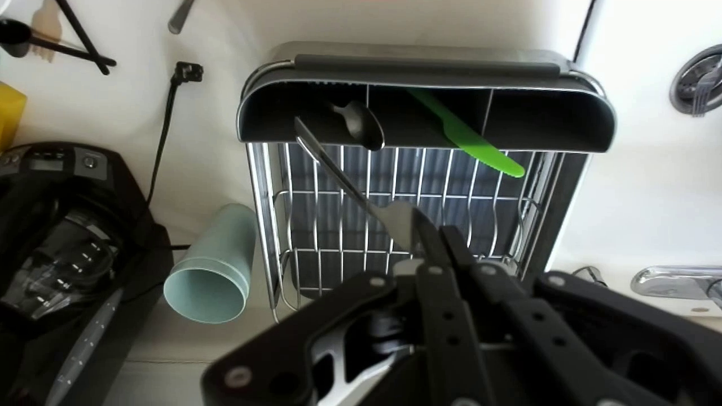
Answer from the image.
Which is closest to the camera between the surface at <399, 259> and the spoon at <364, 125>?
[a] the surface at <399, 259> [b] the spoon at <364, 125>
b
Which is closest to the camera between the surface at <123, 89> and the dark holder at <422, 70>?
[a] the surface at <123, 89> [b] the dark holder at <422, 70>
b
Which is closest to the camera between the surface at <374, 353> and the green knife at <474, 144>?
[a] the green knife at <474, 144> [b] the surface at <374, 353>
b
